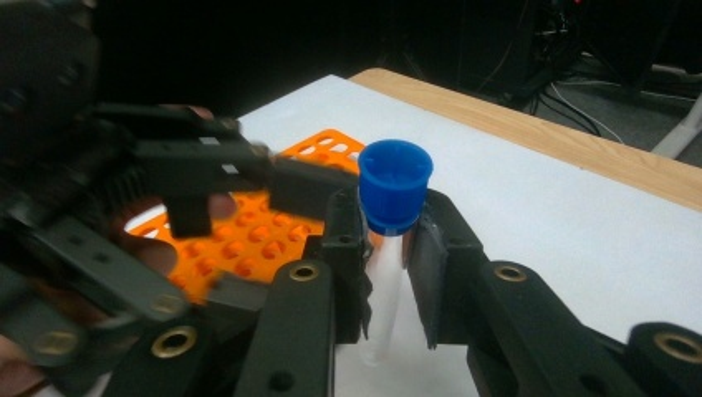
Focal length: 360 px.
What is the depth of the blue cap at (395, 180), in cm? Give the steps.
True span ~ 2.0 cm
Edge pixels: (395, 139), (395, 234)
Span in the image = 234 - 139 = 95 px
Distance = focal length * true span / span in the image = 360 * 2.0 / 95 = 7.6 cm
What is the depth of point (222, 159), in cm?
13.4
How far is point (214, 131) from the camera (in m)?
0.151
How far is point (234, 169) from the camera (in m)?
0.138
